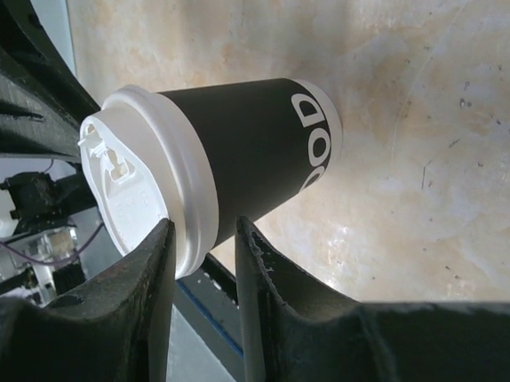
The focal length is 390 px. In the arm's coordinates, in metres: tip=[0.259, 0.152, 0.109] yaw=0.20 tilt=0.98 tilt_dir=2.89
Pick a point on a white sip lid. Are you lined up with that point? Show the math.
White sip lid: at (146, 164)
Where the gripper would land if lowered straight down: (208, 224)
Offset right in the picture ≈ -0.018 m
Offset up in the picture ≈ 0.023 m
Picture right, in the arm's axes = (cos(yaw), sin(yaw)) = (cos(0.20), sin(0.20)) = (0.980, 0.199)
Picture up, in the arm's axes = (-sin(yaw), cos(yaw)) = (-0.199, 0.980)
Move = offset right × picture right + offset up × picture up = -0.018 × (0.980, 0.199) + 0.023 × (-0.199, 0.980) = (-0.022, 0.019) m
New position = tip + move = (0.259, 0.152) + (-0.022, 0.019) = (0.237, 0.171) m
Length of the move = √((-0.022)² + 0.019²) = 0.029 m
Lined up (within 0.02 m)? 0.029 ≥ 0.02, so no
